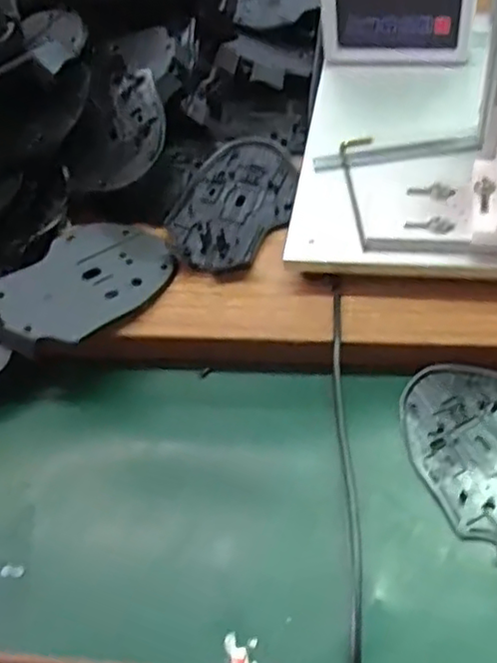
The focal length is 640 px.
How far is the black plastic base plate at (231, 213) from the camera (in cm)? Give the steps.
Opposite edges: (285, 148), (180, 261)
Real size: about 10.4 cm
Size in pixels = sqrt((285 - 180)^2 + (261 - 148)^2) = 154 px
Distance = focal length * real size / size in pixels = 640 * 10.4 / 154 = 43.2 cm
